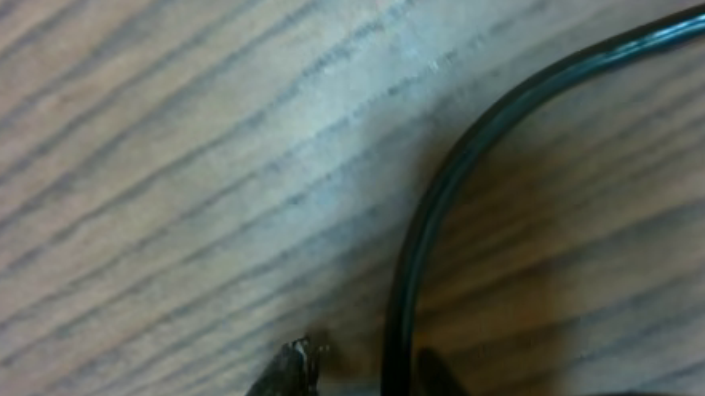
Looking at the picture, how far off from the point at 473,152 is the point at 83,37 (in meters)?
0.084

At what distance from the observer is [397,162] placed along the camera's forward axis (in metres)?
0.100

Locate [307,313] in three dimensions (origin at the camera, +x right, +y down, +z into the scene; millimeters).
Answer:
(-9, 24, 107)

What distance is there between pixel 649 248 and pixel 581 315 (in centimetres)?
1.8

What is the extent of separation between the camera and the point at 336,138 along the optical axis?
10.2cm

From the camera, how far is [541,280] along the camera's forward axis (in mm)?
97

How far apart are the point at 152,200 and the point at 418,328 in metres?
0.061

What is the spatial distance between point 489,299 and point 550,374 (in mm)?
18

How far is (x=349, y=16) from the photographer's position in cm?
9.9

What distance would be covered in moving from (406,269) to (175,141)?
0.054 m

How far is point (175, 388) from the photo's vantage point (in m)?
0.115

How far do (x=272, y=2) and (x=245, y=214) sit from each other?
4.3cm

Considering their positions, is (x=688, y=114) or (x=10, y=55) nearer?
(x=688, y=114)

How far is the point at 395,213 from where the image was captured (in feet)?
0.332

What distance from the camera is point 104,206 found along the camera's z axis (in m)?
0.113

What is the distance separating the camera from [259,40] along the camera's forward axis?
4.04 inches

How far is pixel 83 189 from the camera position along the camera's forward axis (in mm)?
114

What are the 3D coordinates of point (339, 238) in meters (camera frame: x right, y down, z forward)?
(-0.002, 0.008, 0.104)

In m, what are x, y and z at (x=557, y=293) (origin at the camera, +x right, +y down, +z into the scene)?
(0.039, 0.018, 0.097)

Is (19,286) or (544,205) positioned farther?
(19,286)
